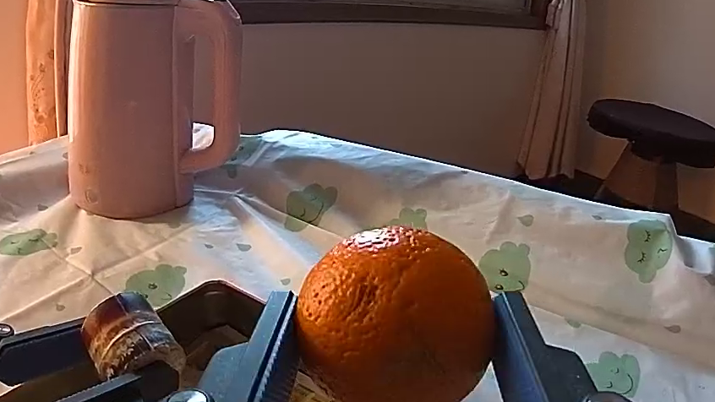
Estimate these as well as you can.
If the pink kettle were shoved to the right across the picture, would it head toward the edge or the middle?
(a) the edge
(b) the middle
(b)
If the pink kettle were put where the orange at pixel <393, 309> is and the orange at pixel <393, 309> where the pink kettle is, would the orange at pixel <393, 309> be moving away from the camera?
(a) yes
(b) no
(a)
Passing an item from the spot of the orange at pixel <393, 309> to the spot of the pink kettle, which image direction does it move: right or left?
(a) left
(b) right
(a)
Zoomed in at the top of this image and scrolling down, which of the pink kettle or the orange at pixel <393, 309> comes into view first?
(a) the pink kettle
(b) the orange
(a)
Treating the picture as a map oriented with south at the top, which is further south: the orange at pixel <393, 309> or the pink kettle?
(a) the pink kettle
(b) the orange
(a)
